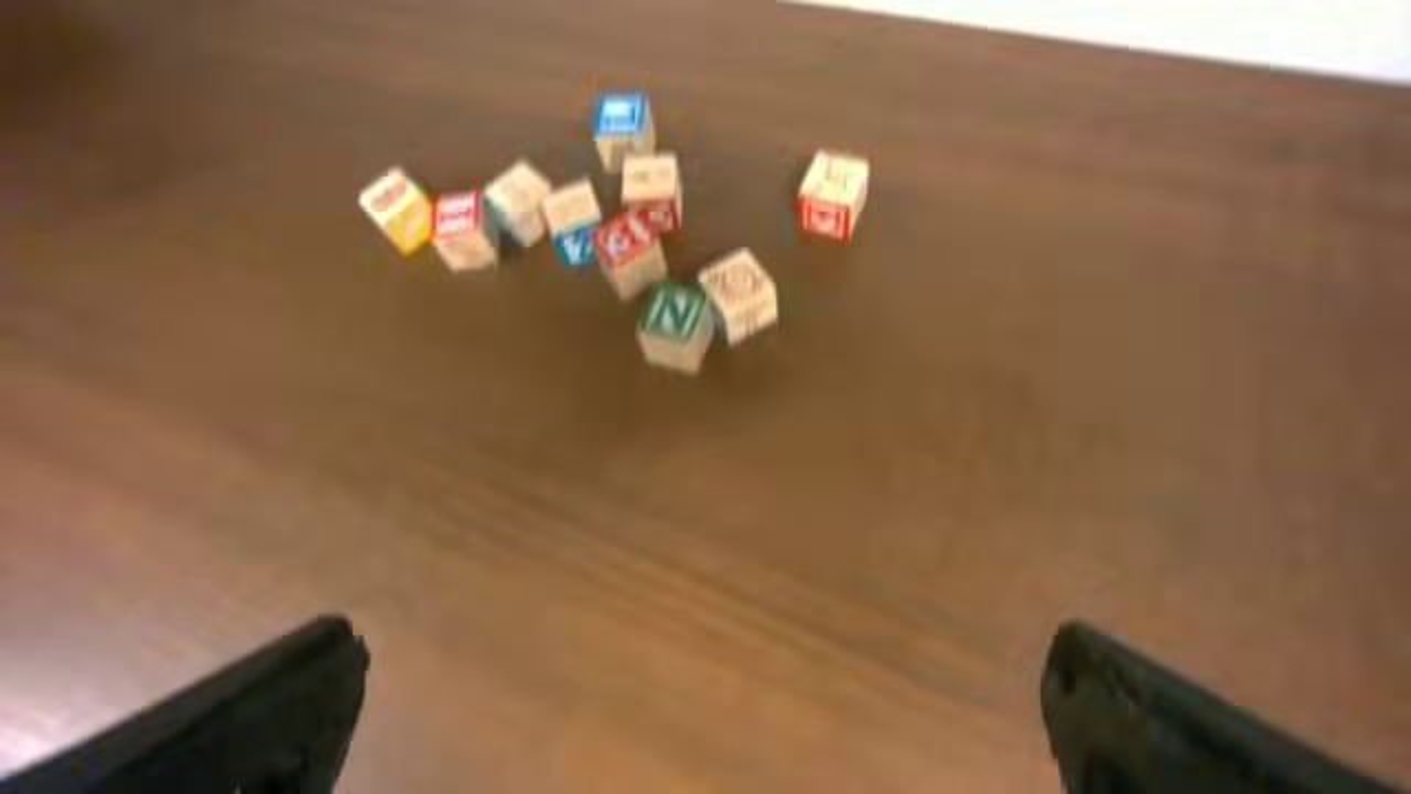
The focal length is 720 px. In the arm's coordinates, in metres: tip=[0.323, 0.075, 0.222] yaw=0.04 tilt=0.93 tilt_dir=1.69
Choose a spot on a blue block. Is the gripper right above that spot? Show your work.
Blue block: pixel (622, 117)
Spot straight below the gripper: (760, 744)
Error right in the picture ≈ -0.070 m
Error up in the picture ≈ 0.339 m
Picture right, in the arm's axes = (cos(yaw), sin(yaw)) = (cos(0.04), sin(0.04)) = (0.999, 0.040)
Picture up, in the arm's axes = (-sin(yaw), cos(yaw)) = (-0.040, 0.999)
Move = error right × picture right + error up × picture up = -0.070 × (0.999, 0.040) + 0.339 × (-0.040, 0.999) = (-0.083, 0.336) m
Target = tip + move = (0.323, 0.075) + (-0.083, 0.336) = (0.240, 0.411) m
Distance to move = √((-0.083)² + 0.336²) = 0.346 m
Lined up (within 0.02 m)? 0.346 ≥ 0.02, so no
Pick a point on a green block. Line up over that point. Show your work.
Green block: pixel (675, 320)
Spot straight below the gripper: (760, 744)
Error right in the picture ≈ -0.035 m
Error up in the picture ≈ 0.192 m
Picture right, in the arm's axes = (cos(yaw), sin(yaw)) = (cos(0.04), sin(0.04)) = (0.999, 0.040)
Picture up, in the arm's axes = (-sin(yaw), cos(yaw)) = (-0.040, 0.999)
Move = error right × picture right + error up × picture up = -0.035 × (0.999, 0.040) + 0.192 × (-0.040, 0.999) = (-0.043, 0.190) m
Target = tip + move = (0.323, 0.075) + (-0.043, 0.190) = (0.280, 0.265) m
Distance to move = √((-0.043)² + 0.190²) = 0.195 m
Lined up to begin with (within 0.02 m)? 0.195 ≥ 0.02, so no
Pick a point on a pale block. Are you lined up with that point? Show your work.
Pale block: pixel (832, 197)
Spot straight below the gripper: (760, 744)
Error right in the picture ≈ 0.049 m
Error up in the picture ≈ 0.263 m
Picture right, in the arm's axes = (cos(yaw), sin(yaw)) = (cos(0.04), sin(0.04)) = (0.999, 0.040)
Picture up, in the arm's axes = (-sin(yaw), cos(yaw)) = (-0.040, 0.999)
Move = error right × picture right + error up × picture up = 0.049 × (0.999, 0.040) + 0.263 × (-0.040, 0.999) = (0.038, 0.265) m
Target = tip + move = (0.323, 0.075) + (0.038, 0.265) = (0.361, 0.340) m
Distance to move = √(0.038² + 0.265²) = 0.268 m
Lined up (within 0.02 m)? 0.268 ≥ 0.02, so no
